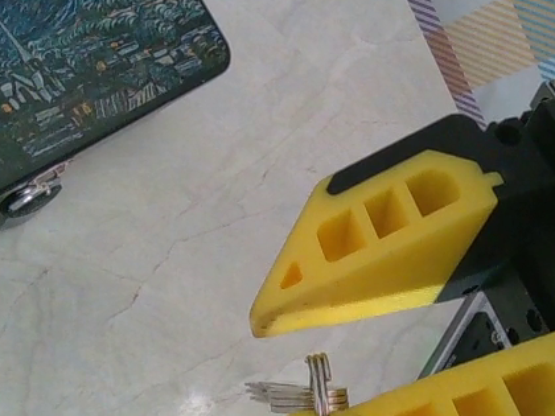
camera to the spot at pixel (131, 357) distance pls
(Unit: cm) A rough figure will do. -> about 32 cm
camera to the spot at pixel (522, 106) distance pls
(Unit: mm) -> about 641 mm
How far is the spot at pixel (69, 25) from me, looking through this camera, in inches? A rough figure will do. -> about 10 in
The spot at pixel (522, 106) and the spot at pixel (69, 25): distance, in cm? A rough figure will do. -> about 57 cm
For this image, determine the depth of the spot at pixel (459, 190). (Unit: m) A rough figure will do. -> about 0.11 m
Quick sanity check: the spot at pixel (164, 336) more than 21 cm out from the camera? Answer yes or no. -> yes
